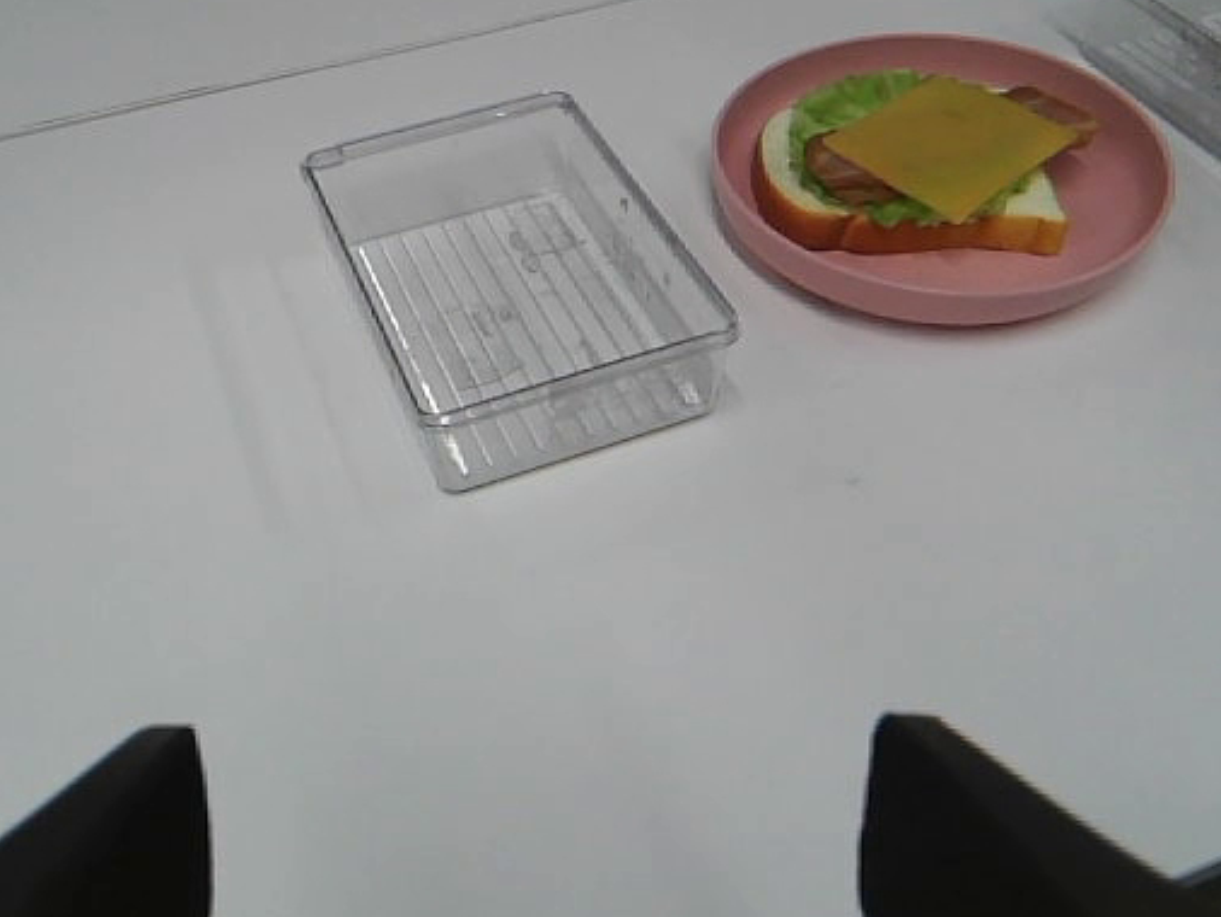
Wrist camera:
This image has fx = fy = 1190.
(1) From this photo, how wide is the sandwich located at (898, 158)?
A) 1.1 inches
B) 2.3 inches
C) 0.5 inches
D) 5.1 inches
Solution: D)
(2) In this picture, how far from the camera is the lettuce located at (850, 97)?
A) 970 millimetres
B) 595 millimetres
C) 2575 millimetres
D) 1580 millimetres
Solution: B)
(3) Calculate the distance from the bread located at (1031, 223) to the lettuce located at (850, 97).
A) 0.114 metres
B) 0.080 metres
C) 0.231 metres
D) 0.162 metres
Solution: A)
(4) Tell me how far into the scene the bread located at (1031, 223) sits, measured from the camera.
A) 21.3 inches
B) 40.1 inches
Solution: A)
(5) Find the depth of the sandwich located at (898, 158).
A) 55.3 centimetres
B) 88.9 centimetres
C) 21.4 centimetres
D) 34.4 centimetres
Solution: A)
